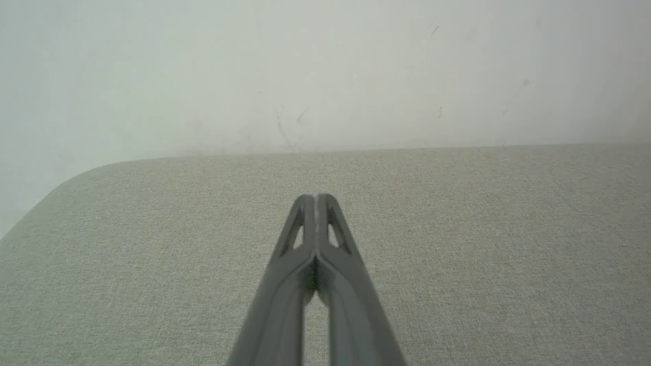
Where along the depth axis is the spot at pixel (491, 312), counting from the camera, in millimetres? 229
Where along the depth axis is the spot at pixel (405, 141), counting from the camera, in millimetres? 576
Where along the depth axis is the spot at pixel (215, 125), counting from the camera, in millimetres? 562
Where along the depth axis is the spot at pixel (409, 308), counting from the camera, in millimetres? 234
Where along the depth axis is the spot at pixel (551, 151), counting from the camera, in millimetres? 412
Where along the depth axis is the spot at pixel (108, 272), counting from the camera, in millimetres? 283
